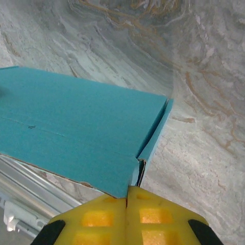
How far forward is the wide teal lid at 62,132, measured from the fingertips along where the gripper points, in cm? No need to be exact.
approx. 3 centimeters
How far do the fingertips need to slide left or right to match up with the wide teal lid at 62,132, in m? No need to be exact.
0.04 meters left
